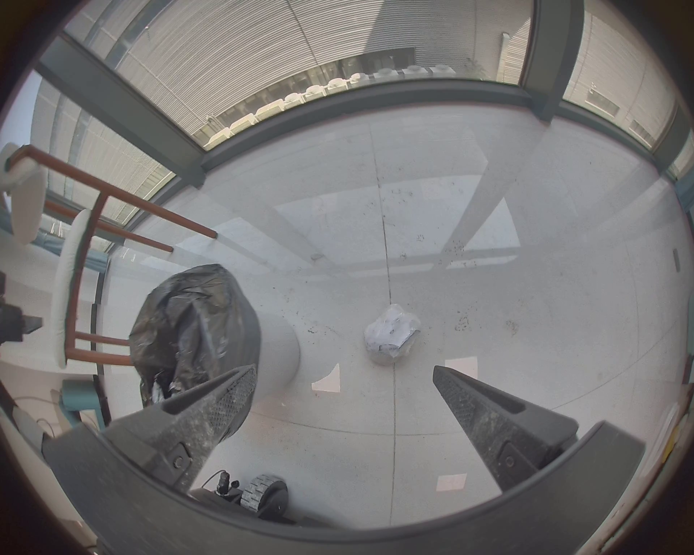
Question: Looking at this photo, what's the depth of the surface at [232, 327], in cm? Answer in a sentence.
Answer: The surface at [232, 327] has a depth from the camera of 21.3 cm.

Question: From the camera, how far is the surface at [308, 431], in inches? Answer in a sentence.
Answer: The range from the camera to the surface at [308, 431] is 13.8 in.

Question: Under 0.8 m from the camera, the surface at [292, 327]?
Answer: yes

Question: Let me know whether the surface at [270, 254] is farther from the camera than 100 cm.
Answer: no

